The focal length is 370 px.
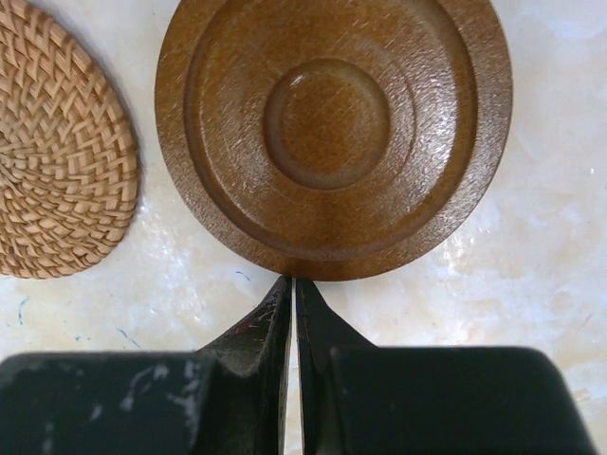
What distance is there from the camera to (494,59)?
0.331 ft

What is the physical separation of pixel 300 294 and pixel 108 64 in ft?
0.325

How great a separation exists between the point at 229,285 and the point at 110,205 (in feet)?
0.180

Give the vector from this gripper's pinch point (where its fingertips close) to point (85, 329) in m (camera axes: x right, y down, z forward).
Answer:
(-0.096, 0.025, 0.020)

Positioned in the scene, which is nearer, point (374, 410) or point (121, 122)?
point (374, 410)

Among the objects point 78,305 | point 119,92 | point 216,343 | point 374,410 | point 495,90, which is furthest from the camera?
point 78,305

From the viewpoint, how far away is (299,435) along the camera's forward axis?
0.186 m

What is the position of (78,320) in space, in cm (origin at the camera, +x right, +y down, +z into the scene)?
(-10.2, 4.1, 16.7)

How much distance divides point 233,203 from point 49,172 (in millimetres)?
71

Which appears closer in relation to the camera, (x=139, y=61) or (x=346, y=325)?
(x=346, y=325)

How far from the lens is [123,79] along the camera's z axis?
0.124 metres

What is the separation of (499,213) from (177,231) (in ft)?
0.394

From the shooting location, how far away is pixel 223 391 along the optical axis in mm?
40

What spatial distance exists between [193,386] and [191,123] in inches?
3.92

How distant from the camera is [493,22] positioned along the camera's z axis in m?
0.098

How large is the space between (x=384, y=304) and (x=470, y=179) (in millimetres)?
63

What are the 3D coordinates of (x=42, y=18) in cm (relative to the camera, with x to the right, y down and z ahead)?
(-8.2, -6.6, 11.5)

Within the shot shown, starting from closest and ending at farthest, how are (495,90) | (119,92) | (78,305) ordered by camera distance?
(495,90) < (119,92) < (78,305)

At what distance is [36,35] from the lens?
4.57 inches

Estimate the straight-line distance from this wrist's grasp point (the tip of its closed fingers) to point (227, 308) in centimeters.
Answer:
3.3

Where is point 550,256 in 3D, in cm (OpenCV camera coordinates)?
(9.2, 1.0, 13.7)

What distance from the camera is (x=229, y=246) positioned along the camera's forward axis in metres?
0.131

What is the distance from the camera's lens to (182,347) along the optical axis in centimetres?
16.9

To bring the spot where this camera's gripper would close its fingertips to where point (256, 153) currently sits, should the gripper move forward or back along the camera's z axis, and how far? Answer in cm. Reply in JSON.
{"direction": "back", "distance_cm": 2.8}

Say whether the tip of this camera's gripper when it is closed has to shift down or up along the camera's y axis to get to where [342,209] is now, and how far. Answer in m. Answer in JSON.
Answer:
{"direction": "up", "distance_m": 0.027}

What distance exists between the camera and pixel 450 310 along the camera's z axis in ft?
0.491
